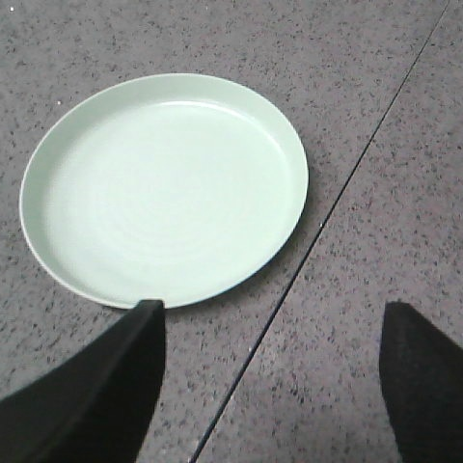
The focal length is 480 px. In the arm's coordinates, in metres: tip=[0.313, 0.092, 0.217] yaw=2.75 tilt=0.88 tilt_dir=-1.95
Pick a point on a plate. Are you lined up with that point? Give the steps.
Plate: pixel (163, 190)
Spot straight below the gripper: (274, 412)
Gap right in the picture ≈ -0.077 m
Gap up in the picture ≈ 0.139 m
Picture right, in the arm's axes = (cos(yaw), sin(yaw)) = (cos(2.75), sin(2.75)) = (-0.924, 0.382)
Picture up, in the arm's axes = (-sin(yaw), cos(yaw)) = (-0.382, -0.924)
Move = gap right * picture right + gap up * picture up = -0.077 * (-0.924, 0.382) + 0.139 * (-0.382, -0.924) = (0.018, -0.158) m
Goal = tip + move = (0.313, 0.092) + (0.018, -0.158) = (0.331, -0.066) m
Distance to move = sqrt(0.018^2 + (-0.158)^2) = 0.159 m
Lined up (within 0.02 m)? 0.159 >= 0.02, so no
